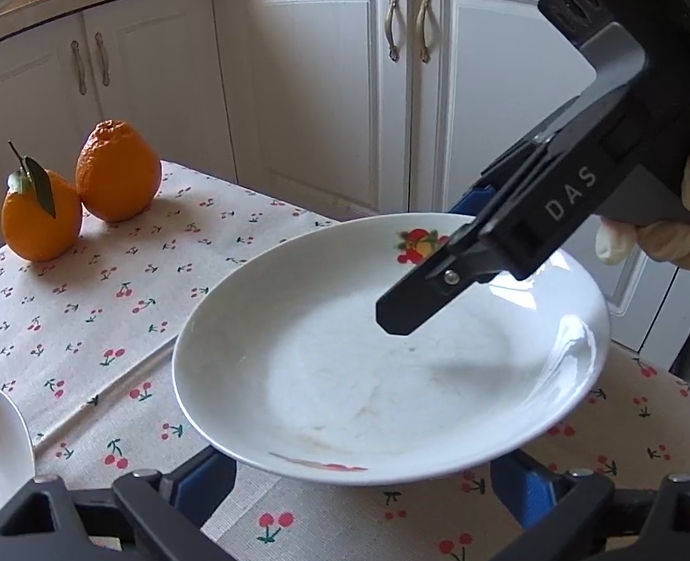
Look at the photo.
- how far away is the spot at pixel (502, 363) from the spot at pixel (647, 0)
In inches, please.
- 6.1 in
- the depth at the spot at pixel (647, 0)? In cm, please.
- 11.6 cm
